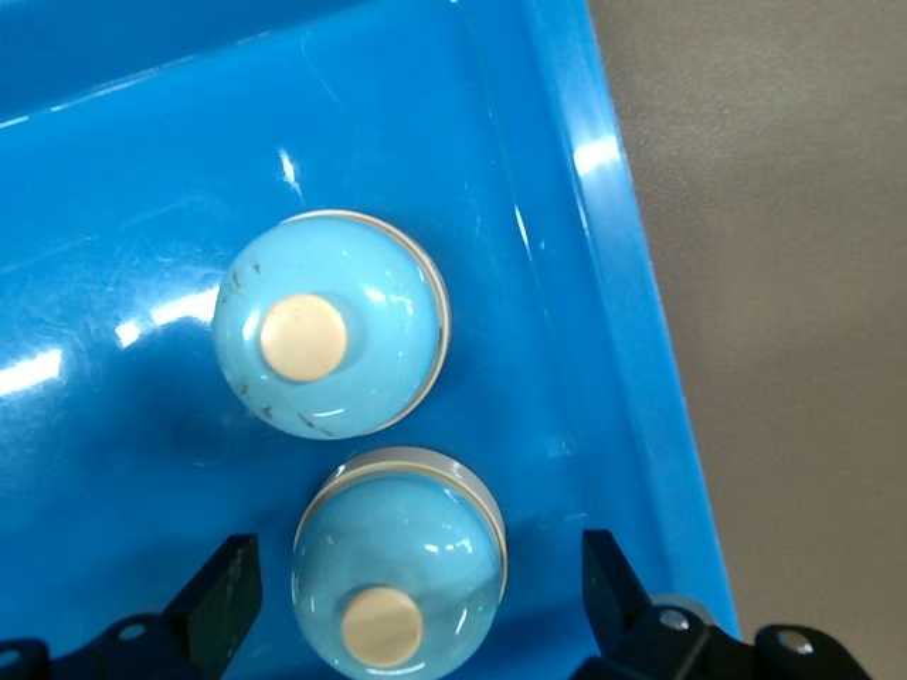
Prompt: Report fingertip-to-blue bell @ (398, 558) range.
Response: Approximately 3.2 cm

